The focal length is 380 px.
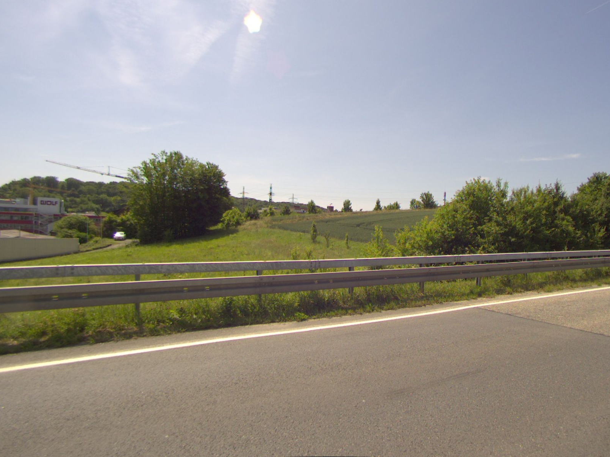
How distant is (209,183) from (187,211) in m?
6.67

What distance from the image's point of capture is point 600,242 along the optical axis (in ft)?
97.9

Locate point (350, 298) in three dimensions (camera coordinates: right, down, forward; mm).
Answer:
(954, 1401, 7705)

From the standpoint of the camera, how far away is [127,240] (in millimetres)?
66531

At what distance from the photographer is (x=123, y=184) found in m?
71.4

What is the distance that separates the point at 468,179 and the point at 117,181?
62.6 metres

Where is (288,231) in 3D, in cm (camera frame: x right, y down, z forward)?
(-277, 46, 6313)

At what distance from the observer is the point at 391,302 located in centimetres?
758

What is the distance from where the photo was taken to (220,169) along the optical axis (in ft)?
258

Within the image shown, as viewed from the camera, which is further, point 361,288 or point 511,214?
point 511,214

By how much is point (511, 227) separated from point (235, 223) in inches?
2405

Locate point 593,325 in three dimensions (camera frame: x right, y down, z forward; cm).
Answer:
(475, 153, 585)

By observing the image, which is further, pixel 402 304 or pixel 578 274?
pixel 578 274

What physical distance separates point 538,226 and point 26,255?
7239cm

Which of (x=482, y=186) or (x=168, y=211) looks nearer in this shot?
(x=482, y=186)

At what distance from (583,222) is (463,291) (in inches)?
1137

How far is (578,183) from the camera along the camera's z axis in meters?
34.3

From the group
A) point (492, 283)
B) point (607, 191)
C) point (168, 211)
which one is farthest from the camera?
point (168, 211)

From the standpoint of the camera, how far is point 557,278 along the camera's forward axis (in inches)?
415

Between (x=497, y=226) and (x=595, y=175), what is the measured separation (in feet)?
56.6

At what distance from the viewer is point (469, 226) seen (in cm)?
2716

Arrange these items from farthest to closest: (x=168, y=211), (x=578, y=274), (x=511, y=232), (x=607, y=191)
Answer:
(x=168, y=211), (x=607, y=191), (x=511, y=232), (x=578, y=274)

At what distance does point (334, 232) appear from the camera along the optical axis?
5574 centimetres
